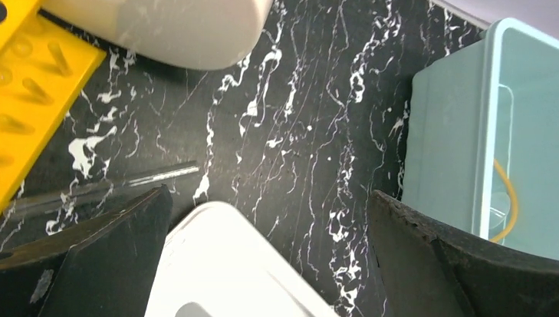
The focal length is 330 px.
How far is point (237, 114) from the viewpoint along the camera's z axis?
391 mm

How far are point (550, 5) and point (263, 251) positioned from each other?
1.964 ft

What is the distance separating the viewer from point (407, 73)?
500mm

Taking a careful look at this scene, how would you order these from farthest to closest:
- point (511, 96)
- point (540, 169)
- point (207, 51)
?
point (511, 96) > point (540, 169) > point (207, 51)

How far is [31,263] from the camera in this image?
66 mm

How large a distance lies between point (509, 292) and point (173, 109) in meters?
0.349

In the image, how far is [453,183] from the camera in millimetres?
387

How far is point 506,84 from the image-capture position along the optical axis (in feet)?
1.691

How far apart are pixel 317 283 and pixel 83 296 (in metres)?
0.380

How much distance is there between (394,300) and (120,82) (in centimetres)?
33.1

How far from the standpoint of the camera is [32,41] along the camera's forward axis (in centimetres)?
29.3

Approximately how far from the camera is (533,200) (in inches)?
19.09

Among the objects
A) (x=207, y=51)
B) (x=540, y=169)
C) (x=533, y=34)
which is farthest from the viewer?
(x=540, y=169)

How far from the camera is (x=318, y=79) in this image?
43.8cm

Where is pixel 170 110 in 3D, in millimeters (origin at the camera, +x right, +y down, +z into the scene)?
(-120, -53, 361)

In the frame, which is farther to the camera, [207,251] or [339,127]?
[339,127]

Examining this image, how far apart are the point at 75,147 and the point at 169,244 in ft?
0.443

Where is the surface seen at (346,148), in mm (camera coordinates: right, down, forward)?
(90, -14, 451)

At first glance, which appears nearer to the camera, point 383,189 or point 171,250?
point 171,250

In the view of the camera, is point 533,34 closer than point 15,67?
No

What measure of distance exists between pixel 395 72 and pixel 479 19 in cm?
22.1

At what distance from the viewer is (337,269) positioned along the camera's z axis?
0.438m

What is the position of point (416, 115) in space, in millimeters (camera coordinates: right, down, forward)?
(196, -61, 476)
